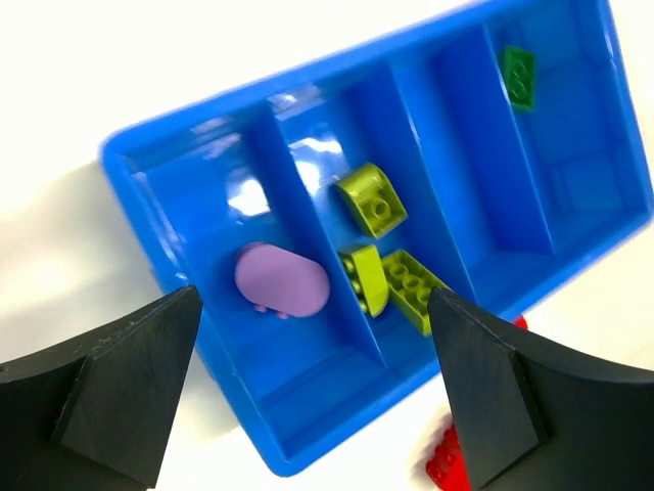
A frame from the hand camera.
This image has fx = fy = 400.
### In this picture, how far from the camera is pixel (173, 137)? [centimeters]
19 cm

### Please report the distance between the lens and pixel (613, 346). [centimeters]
43 cm

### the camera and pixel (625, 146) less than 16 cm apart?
No

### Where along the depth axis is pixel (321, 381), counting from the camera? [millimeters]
278 mm

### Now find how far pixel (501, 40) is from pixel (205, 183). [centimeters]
28 cm

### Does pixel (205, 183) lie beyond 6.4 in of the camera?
Yes

